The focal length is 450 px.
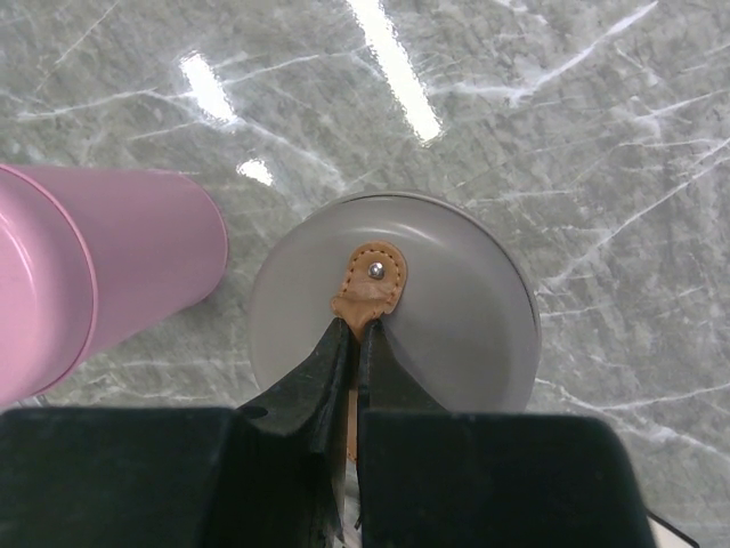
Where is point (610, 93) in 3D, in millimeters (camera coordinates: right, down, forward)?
(152, -115, 285)

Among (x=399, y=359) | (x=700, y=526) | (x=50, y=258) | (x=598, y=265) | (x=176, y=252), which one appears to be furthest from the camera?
(x=700, y=526)

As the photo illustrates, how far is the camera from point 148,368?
35.9 centimetres

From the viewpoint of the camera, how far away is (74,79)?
320 mm

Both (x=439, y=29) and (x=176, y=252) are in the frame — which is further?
(x=439, y=29)

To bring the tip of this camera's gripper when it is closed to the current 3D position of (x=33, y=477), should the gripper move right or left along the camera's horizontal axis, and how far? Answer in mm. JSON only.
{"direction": "left", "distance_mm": 18}

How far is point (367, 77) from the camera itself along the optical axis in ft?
0.981

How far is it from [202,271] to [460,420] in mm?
295

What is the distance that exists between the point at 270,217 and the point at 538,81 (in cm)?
20.3

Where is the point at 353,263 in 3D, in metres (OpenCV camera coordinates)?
(-0.007, -0.003, 0.145)

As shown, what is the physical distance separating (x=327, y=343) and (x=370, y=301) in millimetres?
27

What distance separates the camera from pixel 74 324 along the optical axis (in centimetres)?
18.6

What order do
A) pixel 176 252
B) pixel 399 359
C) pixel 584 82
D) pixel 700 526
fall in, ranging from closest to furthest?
pixel 399 359
pixel 176 252
pixel 584 82
pixel 700 526

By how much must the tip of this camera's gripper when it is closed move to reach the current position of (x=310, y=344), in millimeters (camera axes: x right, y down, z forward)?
(-17, 7, 10)

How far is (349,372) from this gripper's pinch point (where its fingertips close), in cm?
5.3

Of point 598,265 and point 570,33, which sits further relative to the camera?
point 598,265

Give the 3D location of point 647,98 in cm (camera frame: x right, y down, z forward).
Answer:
(17.5, -11.0, 28.4)

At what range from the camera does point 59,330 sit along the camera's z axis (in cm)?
18.1

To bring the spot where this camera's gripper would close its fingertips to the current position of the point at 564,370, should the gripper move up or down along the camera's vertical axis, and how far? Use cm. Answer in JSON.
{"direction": "down", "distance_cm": 5.3}

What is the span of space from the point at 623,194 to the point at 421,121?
0.143m

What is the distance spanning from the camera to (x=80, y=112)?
1.063 feet

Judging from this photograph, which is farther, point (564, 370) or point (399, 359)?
point (564, 370)

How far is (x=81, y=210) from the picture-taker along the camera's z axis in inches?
7.82

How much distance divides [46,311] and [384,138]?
0.711 feet

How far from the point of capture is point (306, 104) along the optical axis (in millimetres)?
306

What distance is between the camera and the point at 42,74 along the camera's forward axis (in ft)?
1.056

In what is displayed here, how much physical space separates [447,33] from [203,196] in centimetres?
19.9
